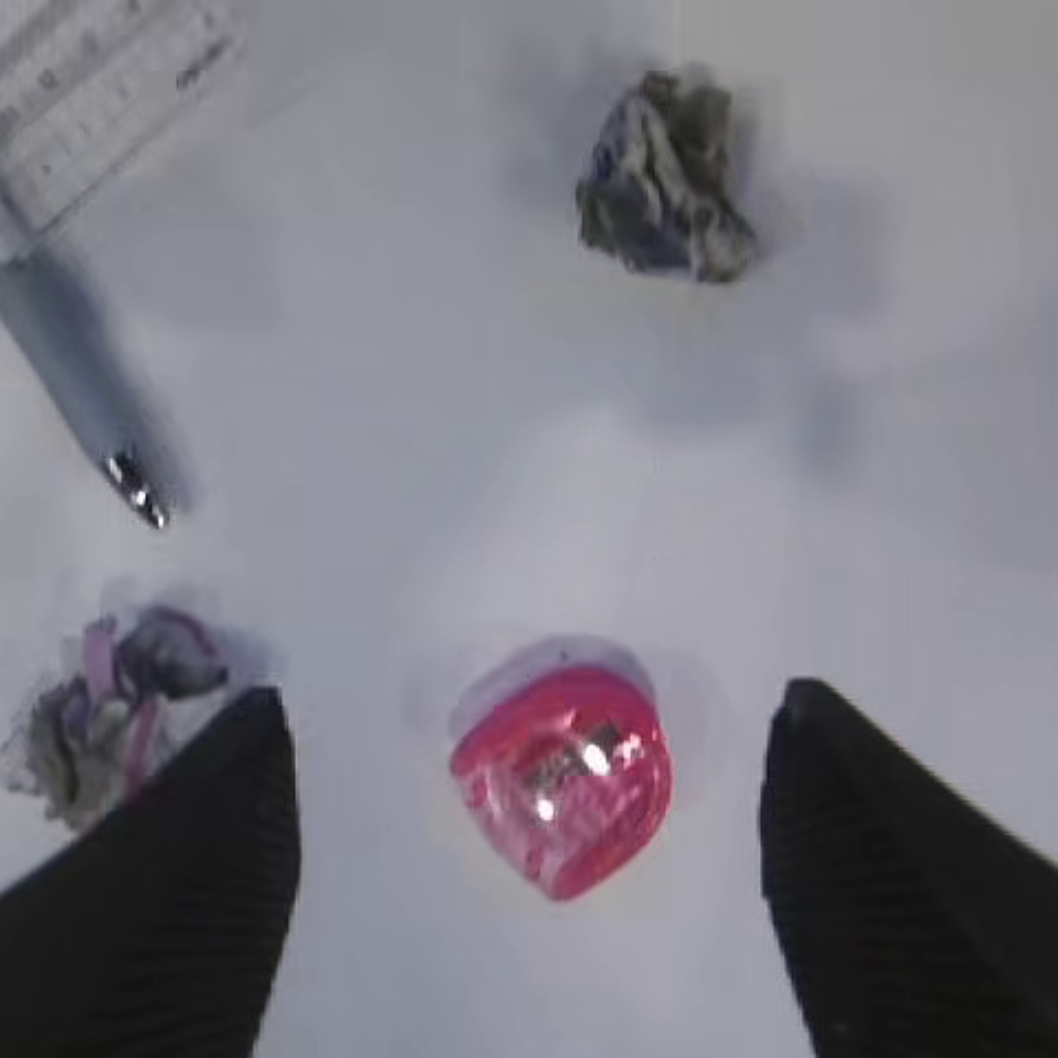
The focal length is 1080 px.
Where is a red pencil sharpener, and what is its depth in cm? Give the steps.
Location: (560, 770)
Edges: (513, 678), (631, 856)
Size in pixels = √((631 − 513)² + (856 − 678)²) = 214 px
Physical size ≈ 4.2 cm
Depth = focal length × physical size / size in pixels = 1080 × 4.2 / 214 = 21.2 cm
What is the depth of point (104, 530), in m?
0.219
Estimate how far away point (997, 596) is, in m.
0.218
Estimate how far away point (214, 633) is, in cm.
22.2
